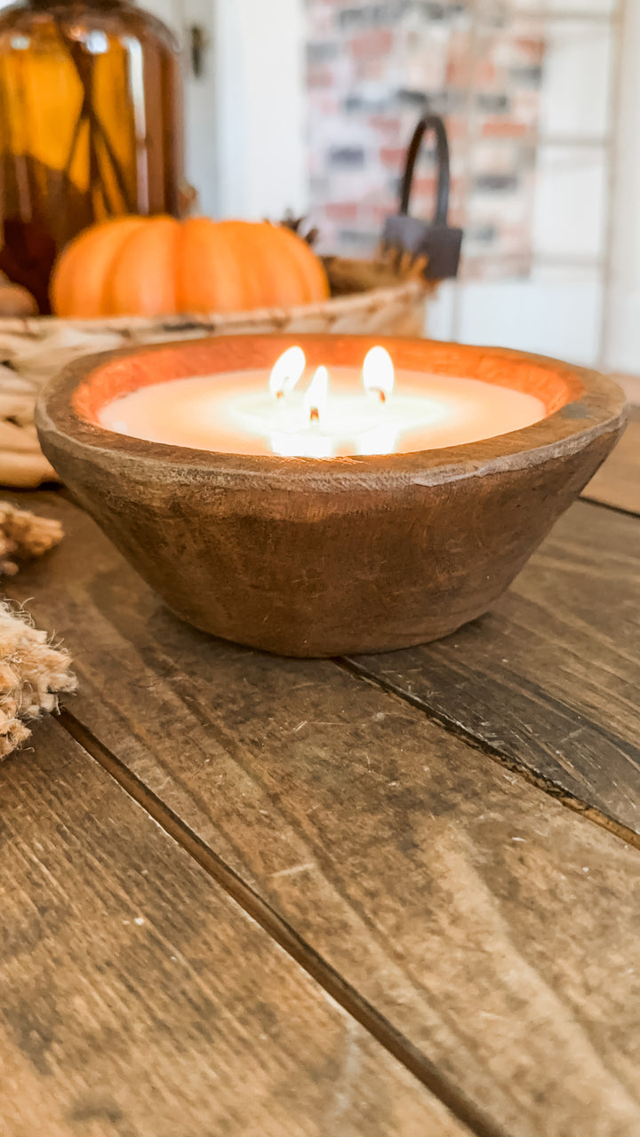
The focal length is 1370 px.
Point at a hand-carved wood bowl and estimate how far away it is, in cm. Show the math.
Position in the image: (328, 508)
Edges: (82, 499), (583, 486)
Span in pixels = √((583 − 82)² + (499 − 486)²) = 501 px
Real span ≈ 14.6 cm
Distance from the camera = focal length × real span / span in pixels = 1370 × 14.6 / 501 = 39.9 cm
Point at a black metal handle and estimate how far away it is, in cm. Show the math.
Position in the image: (441, 166)
Edges: (429, 115), (434, 224)
Span in pixels = √((434 − 429)² + (224 − 115)²) = 109 px
Real span ≈ 5.9 cm
Distance from the camera = focal length × real span / span in pixels = 1370 × 5.9 / 109 = 74.2 cm
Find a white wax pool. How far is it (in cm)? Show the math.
Position in the image: (332, 425)
Edges: (100, 415), (543, 412)
Span in pixels = √((543 − 100)² + (415 − 412)²) = 443 px
Real span ≈ 14.8 cm
Distance from the camera = focal length × real span / span in pixels = 1370 × 14.8 / 443 = 45.8 cm
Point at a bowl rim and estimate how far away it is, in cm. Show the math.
Position in the image: (336, 473)
Edges: (40, 427), (623, 418)
Span in pixels = √((623 − 40)² + (427 − 418)²) = 583 px
Real span ≈ 16.6 cm
Distance from the camera = focal length × real span / span in pixels = 1370 × 16.6 / 583 = 39.0 cm
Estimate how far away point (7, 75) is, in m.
0.765
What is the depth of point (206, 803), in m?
0.369
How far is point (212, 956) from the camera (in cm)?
32.5
